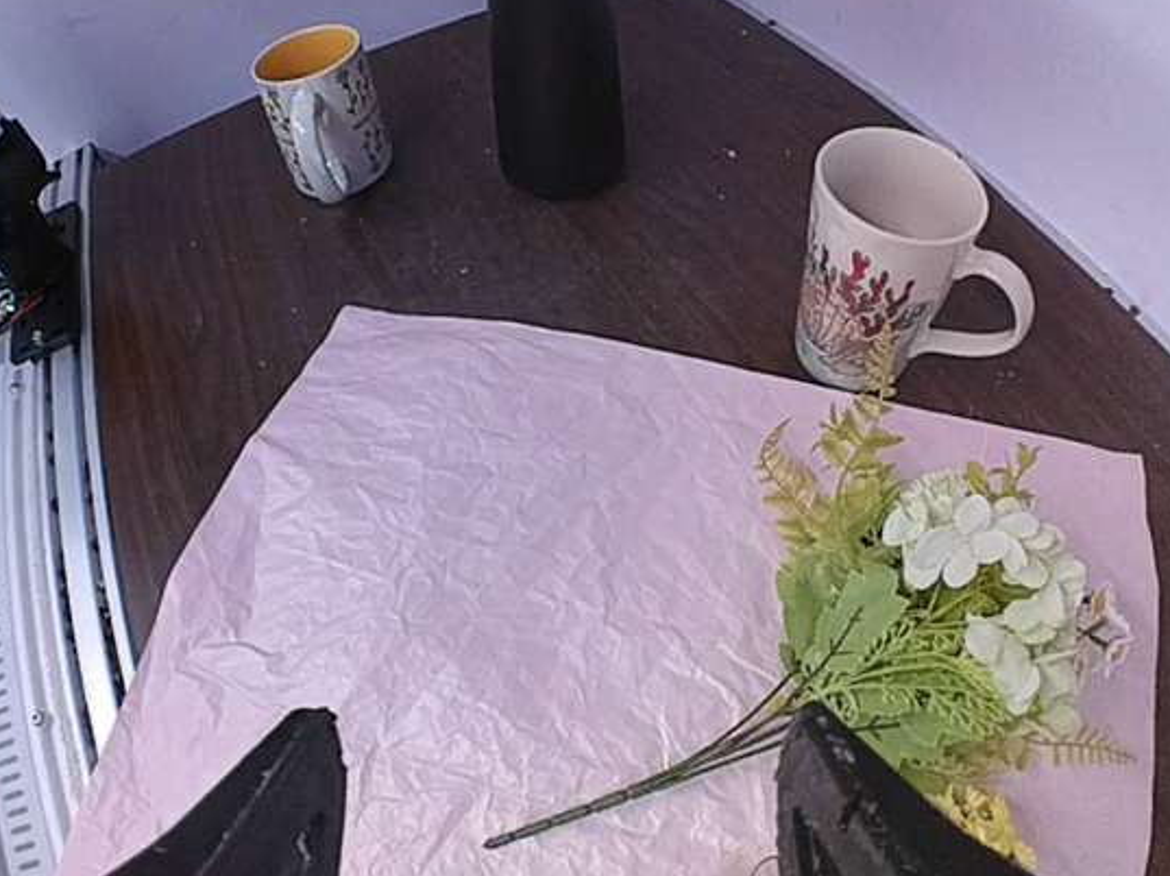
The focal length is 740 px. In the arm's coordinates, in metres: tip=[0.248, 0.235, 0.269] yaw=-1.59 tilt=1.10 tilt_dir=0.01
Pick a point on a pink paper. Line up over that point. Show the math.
Pink paper: at (493, 543)
Spot straight below the gripper: (590, 828)
Gap right in the image ~ -0.047 m
Gap up in the image ~ 0.148 m
Image right, in the arm's axes = (cos(yaw), sin(yaw)) = (cos(-1.59), sin(-1.59)) = (-0.019, -1.000)
Image up, in the arm's axes = (-sin(yaw), cos(yaw)) = (1.000, -0.019)
Move = gap right * image right + gap up * image up = -0.047 * (-0.019, -1.000) + 0.148 * (1.000, -0.019) = (0.149, 0.044) m
Goal = tip + move = (0.248, 0.235) + (0.149, 0.044) = (0.397, 0.279) m
Distance to move = sqrt(0.149**2 + 0.044**2) = 0.155 m
Already lined up (within 0.02 m)? 0.155 >= 0.02, so no
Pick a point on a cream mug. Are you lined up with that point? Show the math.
Cream mug: at (898, 210)
Spot straight below the gripper: (590, 828)
Gap right in the image ~ 0.190 m
Gap up in the image ~ 0.288 m
Image right, in the arm's axes = (cos(yaw), sin(yaw)) = (cos(-1.59), sin(-1.59)) = (-0.019, -1.000)
Image up, in the arm's axes = (-sin(yaw), cos(yaw)) = (1.000, -0.019)
Move = gap right * image right + gap up * image up = 0.190 * (-0.019, -1.000) + 0.288 * (1.000, -0.019) = (0.284, -0.195) m
Goal = tip + move = (0.248, 0.235) + (0.284, -0.195) = (0.532, 0.040) m
Distance to move = sqrt(0.284**2 + (-0.195)**2) = 0.345 m
Lined up (within 0.02 m)? 0.345 >= 0.02, so no
